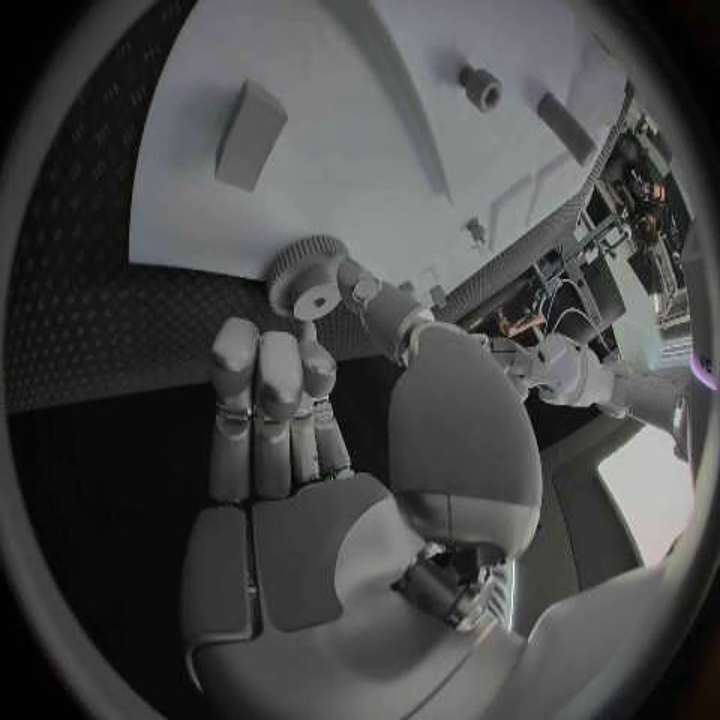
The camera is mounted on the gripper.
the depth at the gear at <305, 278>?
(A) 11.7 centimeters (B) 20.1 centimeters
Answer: A
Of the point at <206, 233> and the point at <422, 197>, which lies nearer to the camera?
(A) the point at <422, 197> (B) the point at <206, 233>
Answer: B
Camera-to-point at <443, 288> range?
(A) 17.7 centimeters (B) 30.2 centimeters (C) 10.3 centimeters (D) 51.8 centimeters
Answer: B
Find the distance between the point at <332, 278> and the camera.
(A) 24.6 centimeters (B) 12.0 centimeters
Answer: B
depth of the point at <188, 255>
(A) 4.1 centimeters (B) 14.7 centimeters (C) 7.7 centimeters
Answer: C
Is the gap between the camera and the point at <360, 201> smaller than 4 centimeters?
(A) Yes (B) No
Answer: B
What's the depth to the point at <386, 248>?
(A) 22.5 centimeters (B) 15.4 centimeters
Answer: B
